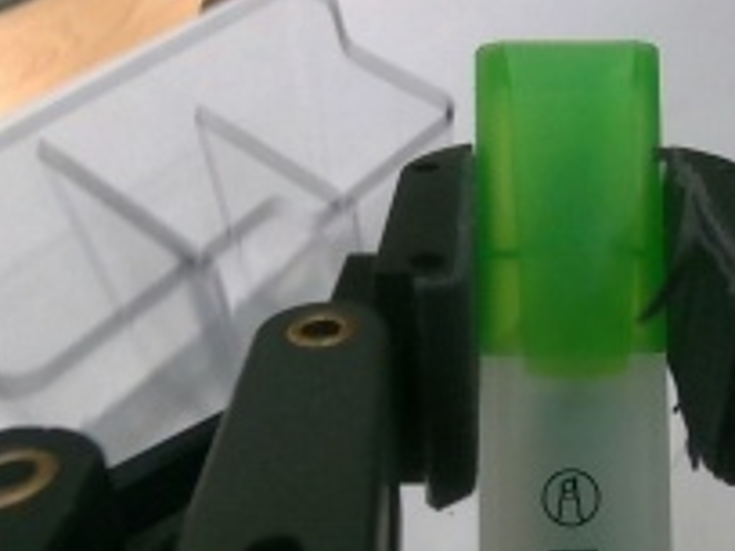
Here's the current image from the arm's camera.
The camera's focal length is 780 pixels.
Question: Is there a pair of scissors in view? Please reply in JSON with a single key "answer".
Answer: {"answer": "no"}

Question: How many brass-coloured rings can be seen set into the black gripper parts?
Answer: There are two brass-coloured rings.

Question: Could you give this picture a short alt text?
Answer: Robot gripper holding a green-capped highlighter

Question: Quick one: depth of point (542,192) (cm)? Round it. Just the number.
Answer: 9

